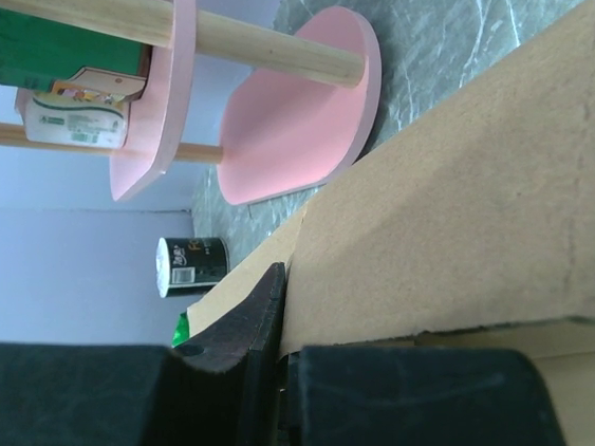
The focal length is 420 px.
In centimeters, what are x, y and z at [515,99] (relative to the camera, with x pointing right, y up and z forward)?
(4.8, 2.7, 9.0)

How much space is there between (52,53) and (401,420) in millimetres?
365

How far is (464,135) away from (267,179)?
0.437 metres

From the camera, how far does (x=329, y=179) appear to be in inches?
16.68

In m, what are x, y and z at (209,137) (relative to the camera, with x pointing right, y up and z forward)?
(-0.163, 0.158, 0.776)

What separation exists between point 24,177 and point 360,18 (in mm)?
675

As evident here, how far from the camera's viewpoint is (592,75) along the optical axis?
7.5 centimetres

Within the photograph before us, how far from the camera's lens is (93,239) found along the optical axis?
33.33 inches

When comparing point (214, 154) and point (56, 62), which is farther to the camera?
point (214, 154)

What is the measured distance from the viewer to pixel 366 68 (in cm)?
36.2

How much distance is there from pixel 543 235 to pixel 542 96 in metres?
0.034

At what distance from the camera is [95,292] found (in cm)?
79.4

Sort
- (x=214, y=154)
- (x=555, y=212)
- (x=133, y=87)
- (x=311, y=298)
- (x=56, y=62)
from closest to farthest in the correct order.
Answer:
(x=555, y=212), (x=311, y=298), (x=56, y=62), (x=133, y=87), (x=214, y=154)

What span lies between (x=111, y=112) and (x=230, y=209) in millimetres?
306

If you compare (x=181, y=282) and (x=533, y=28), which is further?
(x=181, y=282)

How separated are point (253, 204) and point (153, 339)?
1.181 feet

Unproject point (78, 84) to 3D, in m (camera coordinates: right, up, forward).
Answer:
(-0.179, 0.114, 0.341)

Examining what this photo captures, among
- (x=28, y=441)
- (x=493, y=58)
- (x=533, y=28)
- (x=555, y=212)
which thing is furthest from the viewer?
(x=493, y=58)

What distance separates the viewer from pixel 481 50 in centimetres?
29.4

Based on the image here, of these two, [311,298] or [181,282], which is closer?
[311,298]

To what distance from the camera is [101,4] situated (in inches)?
10.29

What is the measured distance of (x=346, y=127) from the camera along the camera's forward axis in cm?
38.5

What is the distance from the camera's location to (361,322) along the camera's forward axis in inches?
3.58
